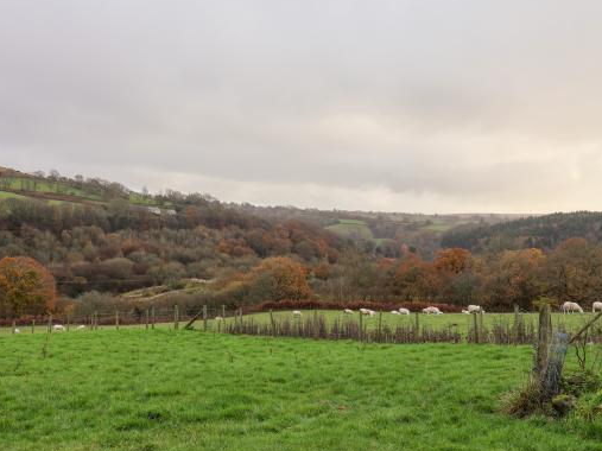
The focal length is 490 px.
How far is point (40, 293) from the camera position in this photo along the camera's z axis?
64390mm

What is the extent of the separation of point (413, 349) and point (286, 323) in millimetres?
10187

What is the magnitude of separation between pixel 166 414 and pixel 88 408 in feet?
6.83

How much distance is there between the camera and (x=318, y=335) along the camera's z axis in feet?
87.8

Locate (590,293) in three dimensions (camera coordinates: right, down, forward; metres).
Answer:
(30.46, 7.20, 52.37)

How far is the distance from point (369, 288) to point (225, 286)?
20801 millimetres

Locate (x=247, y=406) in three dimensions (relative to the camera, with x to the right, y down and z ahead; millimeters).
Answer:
(-1267, 4291, 11835)

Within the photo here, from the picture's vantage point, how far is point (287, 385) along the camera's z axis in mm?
13925

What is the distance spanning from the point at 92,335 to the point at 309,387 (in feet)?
59.6

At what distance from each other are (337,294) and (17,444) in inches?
2318

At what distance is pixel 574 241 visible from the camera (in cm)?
6131

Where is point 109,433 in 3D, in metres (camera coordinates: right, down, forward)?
(-3.79, 4.13, 9.91)

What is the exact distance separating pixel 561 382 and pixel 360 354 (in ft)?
30.2

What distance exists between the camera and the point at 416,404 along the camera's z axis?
1170 centimetres

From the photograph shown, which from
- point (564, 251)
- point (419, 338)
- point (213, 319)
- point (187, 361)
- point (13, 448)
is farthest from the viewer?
point (564, 251)

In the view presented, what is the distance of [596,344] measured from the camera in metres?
15.1

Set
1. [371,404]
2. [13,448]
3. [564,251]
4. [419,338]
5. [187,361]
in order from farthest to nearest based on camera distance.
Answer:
[564,251], [419,338], [187,361], [371,404], [13,448]

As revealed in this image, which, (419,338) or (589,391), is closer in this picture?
(589,391)

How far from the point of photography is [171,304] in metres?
66.9

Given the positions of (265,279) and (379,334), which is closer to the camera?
(379,334)

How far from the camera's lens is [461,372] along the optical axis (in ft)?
47.6

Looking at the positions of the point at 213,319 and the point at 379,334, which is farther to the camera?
the point at 213,319

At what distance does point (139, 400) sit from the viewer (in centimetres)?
1212
